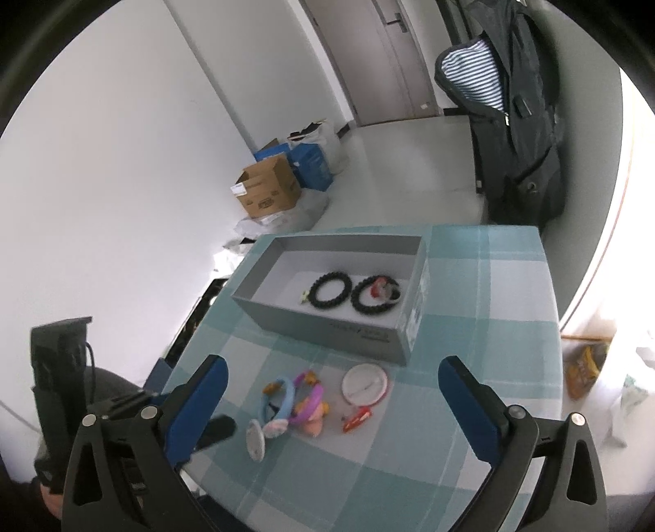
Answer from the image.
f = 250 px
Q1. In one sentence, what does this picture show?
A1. A robot gripper's view of a round table with a checked cloth, holding an open grey box and a few small hair-tie-like items, with a door, cardboard packaging and a hanging dark jacket in the background.

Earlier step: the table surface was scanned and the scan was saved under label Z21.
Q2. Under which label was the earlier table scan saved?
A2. The scan was saved under label Z21.

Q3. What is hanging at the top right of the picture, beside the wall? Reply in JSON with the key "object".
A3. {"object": "dark jacket"}

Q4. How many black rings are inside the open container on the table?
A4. Two black rings

Q5. Which is farther out, the spot at 229,189 or the white round disc at pixel 366,384?
A5. the spot at 229,189

Q6. Estimate depth: the grey box at pixel 328,323. Spell it out.
A6. twenty centimetres

